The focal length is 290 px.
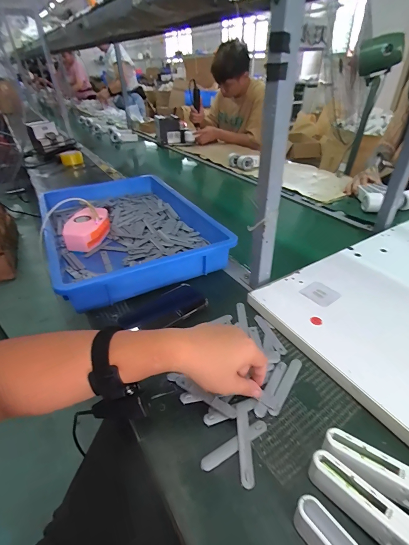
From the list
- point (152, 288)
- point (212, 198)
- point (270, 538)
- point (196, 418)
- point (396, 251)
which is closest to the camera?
point (270, 538)

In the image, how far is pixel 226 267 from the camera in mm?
659

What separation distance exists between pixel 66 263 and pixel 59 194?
0.314 m

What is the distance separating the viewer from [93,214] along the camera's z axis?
0.747 m

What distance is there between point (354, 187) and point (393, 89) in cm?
157.8

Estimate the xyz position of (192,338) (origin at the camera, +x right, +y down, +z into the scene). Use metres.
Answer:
(-0.015, 0.082, 0.357)

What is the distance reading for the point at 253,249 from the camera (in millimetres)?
553

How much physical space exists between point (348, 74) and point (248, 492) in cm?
185.0

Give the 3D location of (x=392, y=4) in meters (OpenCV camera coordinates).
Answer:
(0.897, -1.281, 1.366)

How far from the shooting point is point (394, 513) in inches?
10.54

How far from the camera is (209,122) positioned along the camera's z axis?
1731mm

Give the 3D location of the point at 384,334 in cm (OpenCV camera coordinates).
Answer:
(39.7, 13.6, 63.3)

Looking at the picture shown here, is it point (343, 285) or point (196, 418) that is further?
point (343, 285)

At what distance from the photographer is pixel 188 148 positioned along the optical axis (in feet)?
5.660

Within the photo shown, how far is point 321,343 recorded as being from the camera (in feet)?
2.177

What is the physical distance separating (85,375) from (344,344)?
567mm

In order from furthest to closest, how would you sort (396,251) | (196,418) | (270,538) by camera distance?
1. (396,251)
2. (196,418)
3. (270,538)

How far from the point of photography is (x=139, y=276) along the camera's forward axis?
1.811ft

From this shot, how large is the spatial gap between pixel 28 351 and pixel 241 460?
10.95 inches

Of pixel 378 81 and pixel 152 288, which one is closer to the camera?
pixel 152 288

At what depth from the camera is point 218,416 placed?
381 millimetres
